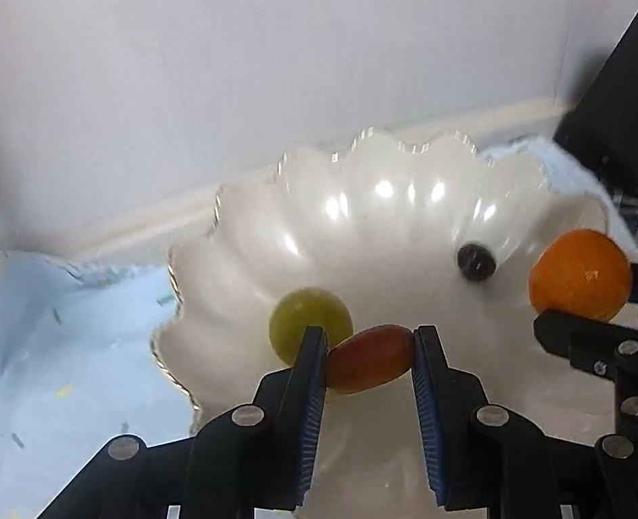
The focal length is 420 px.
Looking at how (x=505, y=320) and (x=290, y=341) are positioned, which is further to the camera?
(x=505, y=320)

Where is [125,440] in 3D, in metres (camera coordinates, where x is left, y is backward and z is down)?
(0.039, -0.072, 0.036)

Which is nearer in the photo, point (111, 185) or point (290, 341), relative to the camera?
point (290, 341)

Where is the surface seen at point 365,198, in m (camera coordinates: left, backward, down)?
(-0.035, -0.314, -0.047)

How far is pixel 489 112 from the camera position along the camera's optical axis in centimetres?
36.3

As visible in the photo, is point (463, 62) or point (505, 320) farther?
point (463, 62)

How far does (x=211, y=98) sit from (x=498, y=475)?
274mm

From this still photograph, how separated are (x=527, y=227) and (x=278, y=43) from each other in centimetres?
21.9

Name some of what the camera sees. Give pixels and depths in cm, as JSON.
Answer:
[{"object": "red grape", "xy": [371, 358], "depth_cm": 11.4}, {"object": "orange mandarin", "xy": [582, 274], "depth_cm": 13.3}, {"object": "dark grape", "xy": [474, 261], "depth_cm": 26.8}, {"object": "white scalloped bowl", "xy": [395, 205], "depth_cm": 31.3}, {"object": "green grape", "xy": [300, 314], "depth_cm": 22.5}]

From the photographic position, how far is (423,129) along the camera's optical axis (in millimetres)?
349

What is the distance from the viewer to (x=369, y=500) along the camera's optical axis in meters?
0.160

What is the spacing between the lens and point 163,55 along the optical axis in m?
0.232

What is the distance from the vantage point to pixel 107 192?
11.07 inches

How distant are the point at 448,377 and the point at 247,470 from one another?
0.051m

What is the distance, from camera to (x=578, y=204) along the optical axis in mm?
244

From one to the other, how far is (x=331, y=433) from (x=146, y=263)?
194mm

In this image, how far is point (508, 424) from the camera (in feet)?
0.234

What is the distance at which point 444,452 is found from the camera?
70 millimetres
